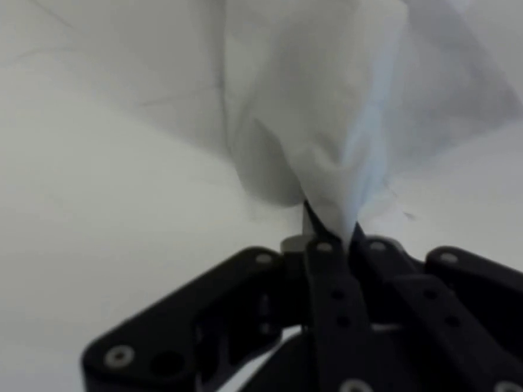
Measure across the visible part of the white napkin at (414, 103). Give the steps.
Physical span ≈ 11.9 cm
Opposite edges: (224, 103), (519, 103)
Apparent span = 519 - 224 = 295 px
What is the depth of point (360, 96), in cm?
14.1
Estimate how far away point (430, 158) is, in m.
0.181
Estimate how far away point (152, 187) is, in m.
0.174
